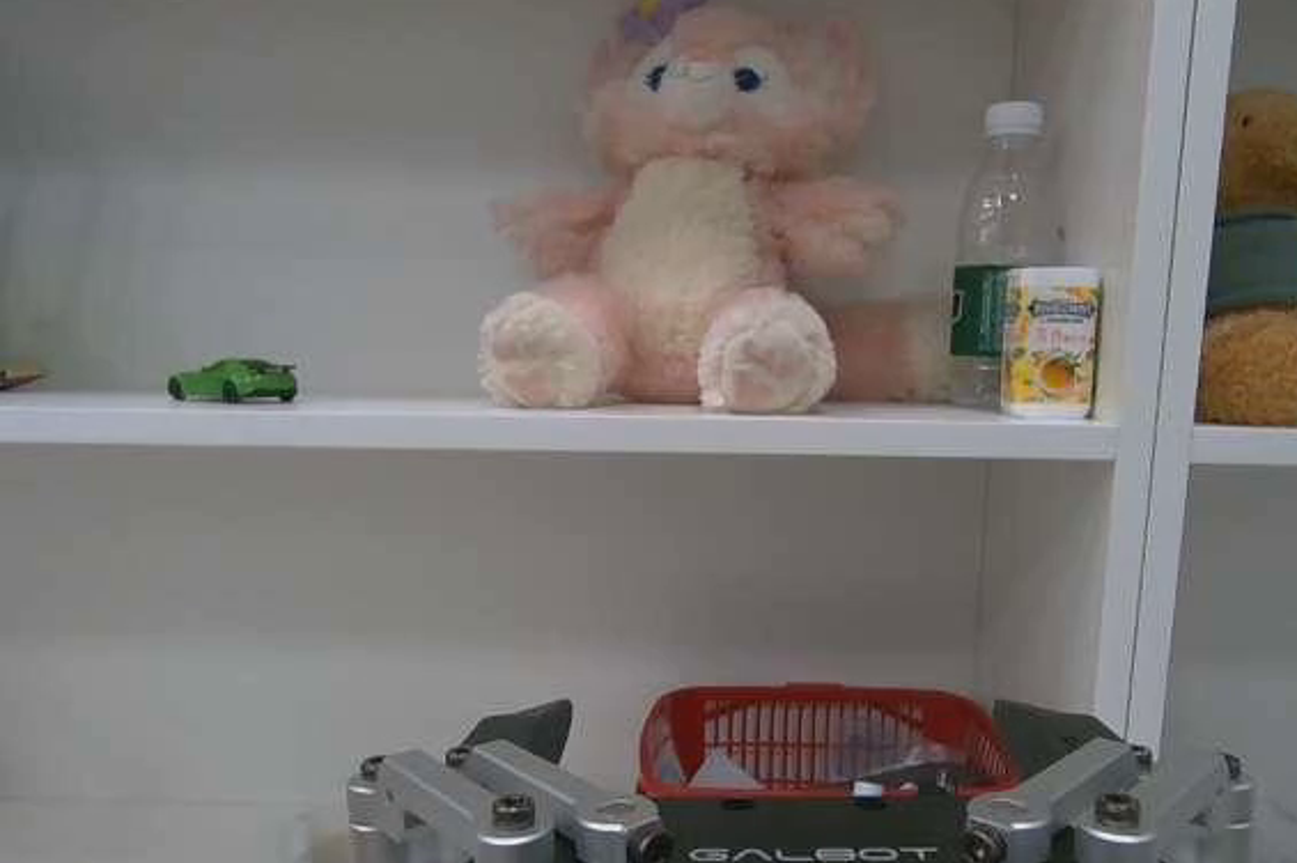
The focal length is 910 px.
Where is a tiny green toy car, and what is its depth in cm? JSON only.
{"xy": [233, 382], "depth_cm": 50.5}
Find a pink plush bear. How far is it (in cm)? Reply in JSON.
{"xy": [694, 203], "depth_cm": 54.9}
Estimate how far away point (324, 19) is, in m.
0.647
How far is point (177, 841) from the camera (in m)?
0.704
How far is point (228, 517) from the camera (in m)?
0.715
